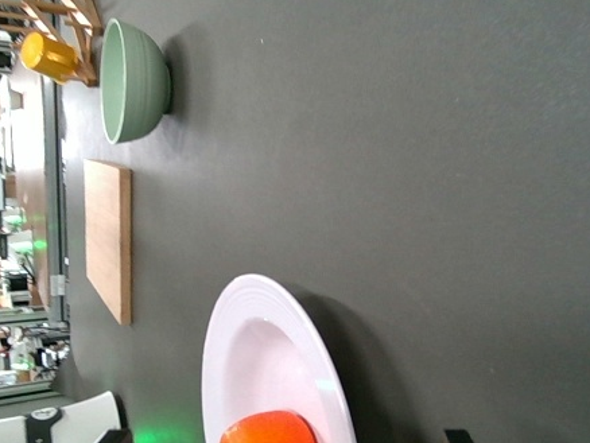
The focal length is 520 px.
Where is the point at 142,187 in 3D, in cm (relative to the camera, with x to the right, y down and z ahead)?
(-20.2, -4.3, 70.2)

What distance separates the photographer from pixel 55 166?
189.7 cm

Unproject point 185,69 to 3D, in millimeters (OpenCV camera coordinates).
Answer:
(-110, -152, 542)

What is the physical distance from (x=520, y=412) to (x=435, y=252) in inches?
3.10

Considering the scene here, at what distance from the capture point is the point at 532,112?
0.655ft

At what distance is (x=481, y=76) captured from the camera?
8.71 inches

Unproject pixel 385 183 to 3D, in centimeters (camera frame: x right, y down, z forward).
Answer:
(4.8, -1.9, 27.4)

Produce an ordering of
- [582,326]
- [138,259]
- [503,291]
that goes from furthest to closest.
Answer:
1. [138,259]
2. [503,291]
3. [582,326]

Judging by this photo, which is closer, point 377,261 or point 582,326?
point 582,326

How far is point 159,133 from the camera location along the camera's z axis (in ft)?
2.058

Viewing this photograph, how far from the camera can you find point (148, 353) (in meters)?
0.699

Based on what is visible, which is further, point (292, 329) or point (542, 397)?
point (292, 329)

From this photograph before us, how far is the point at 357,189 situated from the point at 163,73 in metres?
0.357

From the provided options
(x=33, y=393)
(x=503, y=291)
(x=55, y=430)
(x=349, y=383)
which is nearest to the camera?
(x=503, y=291)

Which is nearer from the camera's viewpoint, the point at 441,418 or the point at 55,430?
the point at 441,418

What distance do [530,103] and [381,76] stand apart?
0.308ft

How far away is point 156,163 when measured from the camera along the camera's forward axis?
636 millimetres

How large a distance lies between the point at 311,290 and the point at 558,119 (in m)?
0.187

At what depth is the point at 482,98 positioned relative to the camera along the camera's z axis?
0.221 m

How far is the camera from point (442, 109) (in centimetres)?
24.1

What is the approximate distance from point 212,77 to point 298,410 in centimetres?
30.2

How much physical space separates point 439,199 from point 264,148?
7.14 inches

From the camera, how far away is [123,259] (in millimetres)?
766
